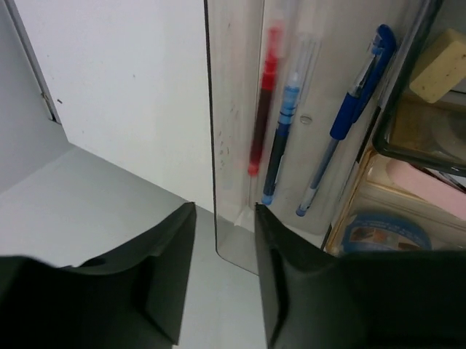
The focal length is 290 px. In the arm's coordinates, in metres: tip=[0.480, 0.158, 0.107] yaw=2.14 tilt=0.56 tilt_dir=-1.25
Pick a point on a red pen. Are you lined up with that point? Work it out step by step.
Red pen: pixel (263, 102)
Where the gripper would land: (283, 136)
Offset right in the image ~ -0.018 m
Offset up in the image ~ 0.020 m
Image right, in the arm's axes = (cos(yaw), sin(yaw)) = (cos(2.14), sin(2.14)) = (-0.539, 0.842)
Image up, in the arm's axes = (-sin(yaw), cos(yaw)) = (-0.842, -0.539)
Move = offset right * image right + offset up * image up = -0.018 * (-0.539, 0.842) + 0.020 * (-0.842, -0.539) = (-0.007, -0.026) m
New position = tip + move = (0.480, 0.158) + (-0.007, -0.026) = (0.473, 0.132) m
Length of the move = sqrt((-0.007)**2 + (-0.026)**2) = 0.027 m
Lined up (within 0.02 m)? 0.027 >= 0.02, so no
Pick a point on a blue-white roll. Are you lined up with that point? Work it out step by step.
Blue-white roll: pixel (386, 231)
Where the gripper would land: (283, 136)
Offset right in the image ~ 0.083 m
Offset up in the image ~ -0.040 m
Image right, in the arm's axes = (cos(yaw), sin(yaw)) = (cos(2.14), sin(2.14)) = (-0.539, 0.842)
Image up, in the arm's axes = (-sin(yaw), cos(yaw)) = (-0.842, -0.539)
Move = offset right * image right + offset up * image up = 0.083 * (-0.539, 0.842) + (-0.040) * (-0.842, -0.539) = (-0.011, 0.091) m
New position = tip + move = (0.480, 0.158) + (-0.011, 0.091) = (0.469, 0.249) m
Length of the move = sqrt((-0.011)**2 + 0.091**2) = 0.092 m
Lined up (within 0.02 m)? 0.092 >= 0.02, so no
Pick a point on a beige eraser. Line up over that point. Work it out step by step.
Beige eraser: pixel (440, 65)
Where the gripper would land: (283, 136)
Offset right in the image ~ 0.068 m
Offset up in the image ~ 0.071 m
Image right, in the arm's axes = (cos(yaw), sin(yaw)) = (cos(2.14), sin(2.14)) = (-0.539, 0.842)
Image up, in the arm's axes = (-sin(yaw), cos(yaw)) = (-0.842, -0.539)
Move = offset right * image right + offset up * image up = 0.068 * (-0.539, 0.842) + 0.071 * (-0.842, -0.539) = (-0.096, 0.019) m
New position = tip + move = (0.480, 0.158) + (-0.096, 0.019) = (0.384, 0.177) m
Length of the move = sqrt((-0.096)**2 + 0.019**2) = 0.098 m
Lined up already (within 0.02 m)? 0.098 >= 0.02, so no
